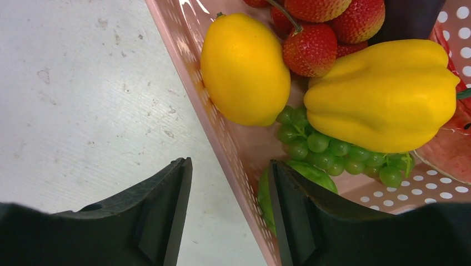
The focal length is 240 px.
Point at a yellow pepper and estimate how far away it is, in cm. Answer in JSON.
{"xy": [380, 103], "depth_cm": 14.7}
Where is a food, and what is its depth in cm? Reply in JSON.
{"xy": [244, 69], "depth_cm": 16.5}
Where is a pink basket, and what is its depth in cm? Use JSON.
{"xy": [246, 146], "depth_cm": 24.8}
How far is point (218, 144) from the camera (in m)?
0.162
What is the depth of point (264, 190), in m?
0.208
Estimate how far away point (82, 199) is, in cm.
25.5
